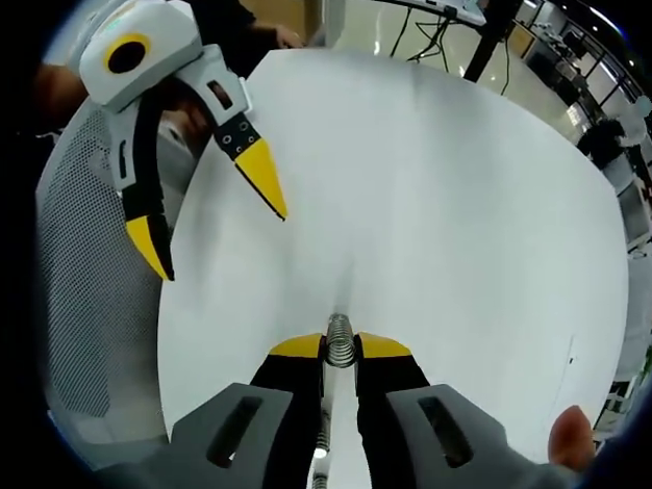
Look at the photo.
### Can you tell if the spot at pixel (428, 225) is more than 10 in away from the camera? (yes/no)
No.

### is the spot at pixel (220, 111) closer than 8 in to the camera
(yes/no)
Yes.

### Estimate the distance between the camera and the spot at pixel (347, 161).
8.2 in.

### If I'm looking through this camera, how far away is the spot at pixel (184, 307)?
6.9 in.

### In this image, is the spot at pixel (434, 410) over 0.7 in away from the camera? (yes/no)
Yes.

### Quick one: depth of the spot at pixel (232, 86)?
4.0 in.

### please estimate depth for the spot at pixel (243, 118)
4.3 in.

